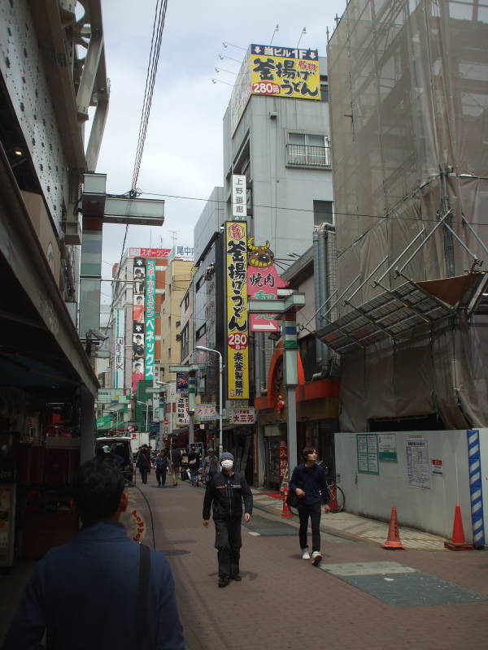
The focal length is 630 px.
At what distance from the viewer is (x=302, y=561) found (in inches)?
392

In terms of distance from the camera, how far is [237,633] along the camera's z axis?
20.7 feet

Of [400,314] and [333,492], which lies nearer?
[400,314]

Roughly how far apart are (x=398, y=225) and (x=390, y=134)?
92.7 inches

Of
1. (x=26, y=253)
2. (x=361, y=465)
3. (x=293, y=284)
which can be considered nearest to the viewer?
(x=26, y=253)

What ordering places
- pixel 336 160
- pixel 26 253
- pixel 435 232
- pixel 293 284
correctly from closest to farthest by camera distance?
pixel 26 253 < pixel 435 232 < pixel 336 160 < pixel 293 284

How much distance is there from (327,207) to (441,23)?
2150cm

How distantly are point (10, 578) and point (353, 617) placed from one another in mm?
4757

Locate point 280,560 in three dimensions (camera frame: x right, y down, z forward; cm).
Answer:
(59, 381, 1020)

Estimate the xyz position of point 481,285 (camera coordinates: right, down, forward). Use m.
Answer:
(4.35, -0.72, 11.53)

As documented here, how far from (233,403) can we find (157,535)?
16.6m

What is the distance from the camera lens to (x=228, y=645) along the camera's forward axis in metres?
5.91

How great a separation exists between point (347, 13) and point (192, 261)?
59162 millimetres

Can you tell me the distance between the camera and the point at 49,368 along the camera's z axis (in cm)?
1024

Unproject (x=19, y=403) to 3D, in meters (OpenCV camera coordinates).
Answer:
(-5.11, 1.79, 14.38)

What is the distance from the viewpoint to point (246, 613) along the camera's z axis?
6.99 meters

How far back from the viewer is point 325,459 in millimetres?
20391

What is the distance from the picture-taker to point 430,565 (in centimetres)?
950

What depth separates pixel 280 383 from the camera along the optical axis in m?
23.6

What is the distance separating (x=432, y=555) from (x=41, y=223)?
8038 mm

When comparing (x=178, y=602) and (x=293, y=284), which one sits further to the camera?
(x=293, y=284)

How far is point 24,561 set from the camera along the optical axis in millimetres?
9898
